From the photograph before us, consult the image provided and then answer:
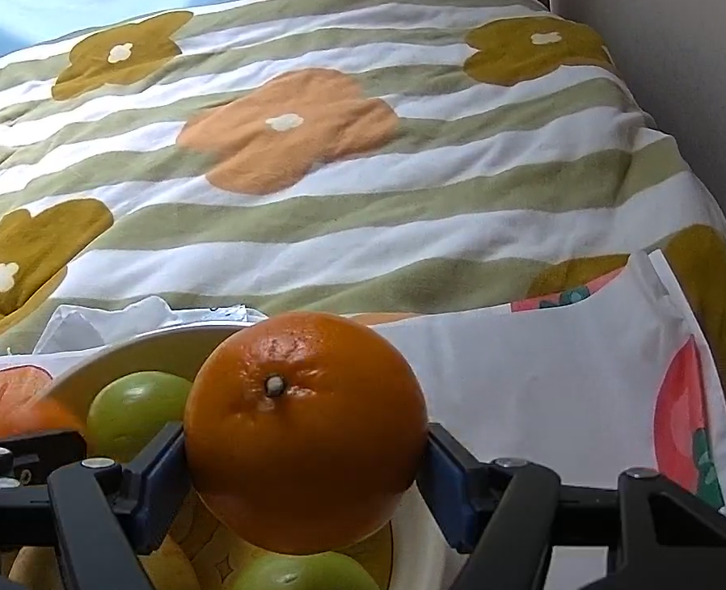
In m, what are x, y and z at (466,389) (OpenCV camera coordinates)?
(0.049, 0.044, 0.278)

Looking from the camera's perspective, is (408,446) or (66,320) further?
(66,320)

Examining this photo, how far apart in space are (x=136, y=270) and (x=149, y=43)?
2.004ft

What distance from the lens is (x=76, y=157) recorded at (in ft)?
2.595

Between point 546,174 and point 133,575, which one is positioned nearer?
point 133,575

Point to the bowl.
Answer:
(131, 361)

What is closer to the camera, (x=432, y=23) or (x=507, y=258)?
(x=507, y=258)

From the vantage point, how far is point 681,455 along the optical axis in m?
0.220

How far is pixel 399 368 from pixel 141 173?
69.7cm

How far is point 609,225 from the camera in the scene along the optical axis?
1.915 feet

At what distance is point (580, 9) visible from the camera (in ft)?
3.632

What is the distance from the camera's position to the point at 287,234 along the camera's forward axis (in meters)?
0.640

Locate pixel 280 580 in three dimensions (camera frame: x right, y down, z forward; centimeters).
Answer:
(-2.4, 9.0, 17.3)

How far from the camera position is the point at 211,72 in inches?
35.50

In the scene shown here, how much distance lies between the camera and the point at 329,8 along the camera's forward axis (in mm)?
990

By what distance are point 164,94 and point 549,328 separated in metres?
0.782

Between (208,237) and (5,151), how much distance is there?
513 mm

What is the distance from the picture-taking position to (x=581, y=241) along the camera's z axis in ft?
1.891
